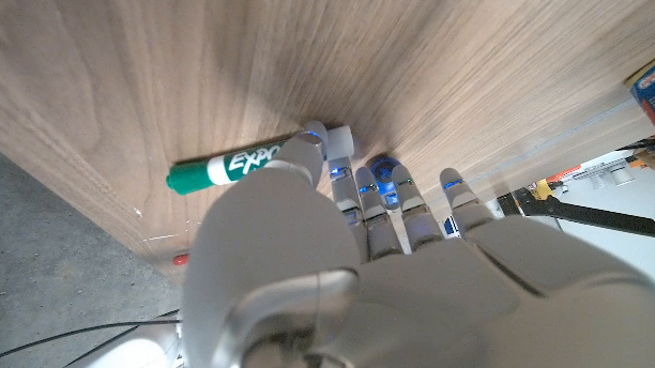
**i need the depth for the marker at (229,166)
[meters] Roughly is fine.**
Approximately 0.15 m

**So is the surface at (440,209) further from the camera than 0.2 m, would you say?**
Yep

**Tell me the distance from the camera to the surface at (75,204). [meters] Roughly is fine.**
Approximately 0.18 m

